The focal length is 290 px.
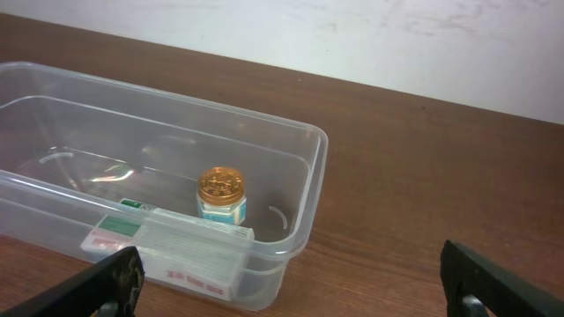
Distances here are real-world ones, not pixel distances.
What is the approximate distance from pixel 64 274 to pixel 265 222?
0.171 meters

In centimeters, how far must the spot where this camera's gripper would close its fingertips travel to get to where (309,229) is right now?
7.1

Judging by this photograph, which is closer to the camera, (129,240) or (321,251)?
(129,240)

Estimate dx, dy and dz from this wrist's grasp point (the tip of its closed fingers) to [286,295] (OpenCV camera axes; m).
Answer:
(0.006, 0.078, 0.137)

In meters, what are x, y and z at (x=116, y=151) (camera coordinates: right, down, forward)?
(-0.183, -0.007, 0.320)

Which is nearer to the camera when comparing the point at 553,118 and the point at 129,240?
the point at 129,240

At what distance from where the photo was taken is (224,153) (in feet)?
0.935

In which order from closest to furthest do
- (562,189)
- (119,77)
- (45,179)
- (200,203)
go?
(200,203) < (45,179) < (562,189) < (119,77)

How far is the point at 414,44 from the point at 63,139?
0.562m

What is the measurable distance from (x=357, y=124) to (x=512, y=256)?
25.5 centimetres

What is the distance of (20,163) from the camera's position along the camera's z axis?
308 mm

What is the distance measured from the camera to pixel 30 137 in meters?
0.306

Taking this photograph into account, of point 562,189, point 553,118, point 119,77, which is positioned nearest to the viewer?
point 562,189

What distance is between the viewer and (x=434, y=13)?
1.580 feet

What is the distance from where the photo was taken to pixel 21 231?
0.751 feet

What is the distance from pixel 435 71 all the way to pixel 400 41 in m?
0.090

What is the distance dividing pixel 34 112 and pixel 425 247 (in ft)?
1.407

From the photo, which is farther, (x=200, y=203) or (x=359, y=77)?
(x=359, y=77)

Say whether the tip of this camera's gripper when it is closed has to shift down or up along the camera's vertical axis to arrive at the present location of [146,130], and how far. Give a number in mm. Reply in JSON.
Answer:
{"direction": "up", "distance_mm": 62}

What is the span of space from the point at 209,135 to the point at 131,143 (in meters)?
0.097

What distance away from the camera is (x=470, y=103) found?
1.810 feet

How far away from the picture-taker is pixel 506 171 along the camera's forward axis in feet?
1.316

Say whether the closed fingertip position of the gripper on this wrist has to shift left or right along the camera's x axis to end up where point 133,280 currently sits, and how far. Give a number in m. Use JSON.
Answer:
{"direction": "left", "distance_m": 0.044}

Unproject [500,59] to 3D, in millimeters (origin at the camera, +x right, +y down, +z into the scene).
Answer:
(388, -172, 495)

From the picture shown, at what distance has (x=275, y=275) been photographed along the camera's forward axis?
183 mm

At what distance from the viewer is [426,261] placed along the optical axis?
0.889 ft

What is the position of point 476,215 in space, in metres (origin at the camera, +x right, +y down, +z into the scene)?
(0.227, 0.067, 0.326)
